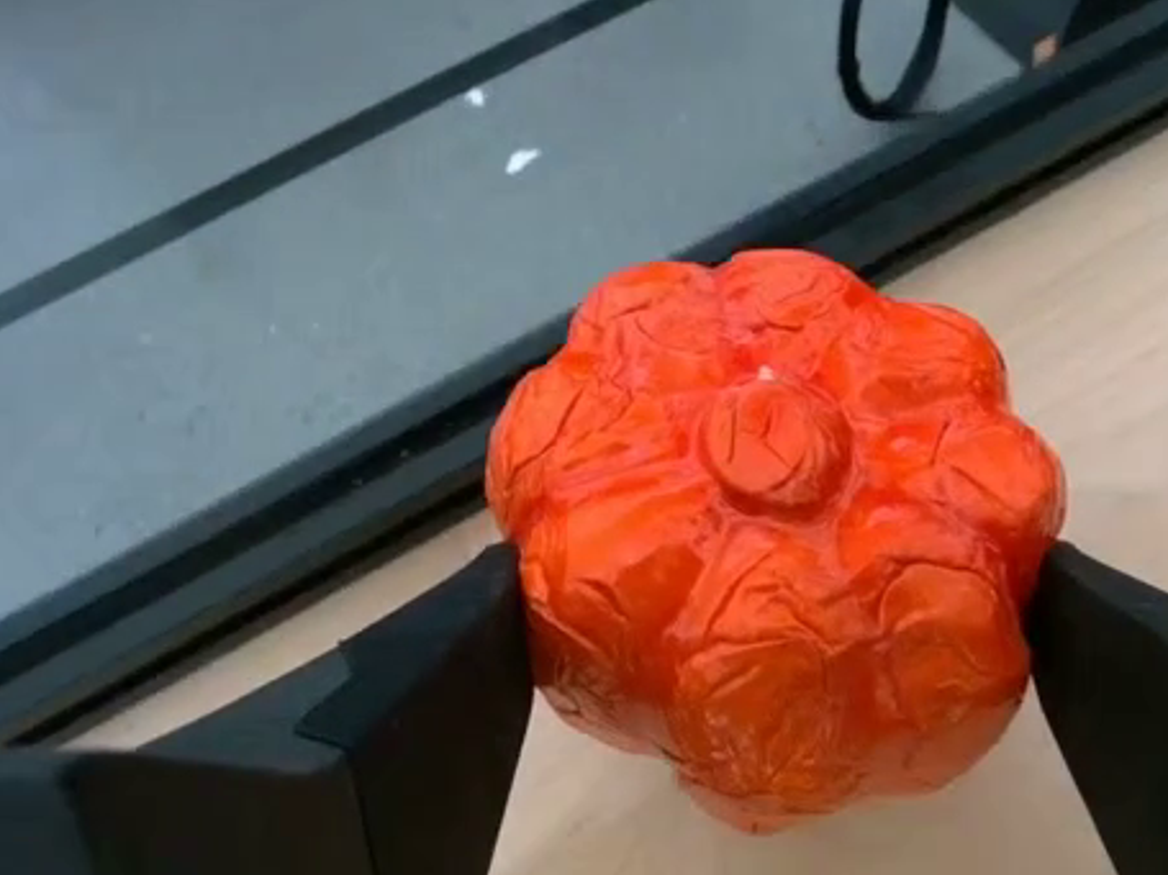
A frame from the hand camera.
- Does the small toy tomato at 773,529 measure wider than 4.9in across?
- no
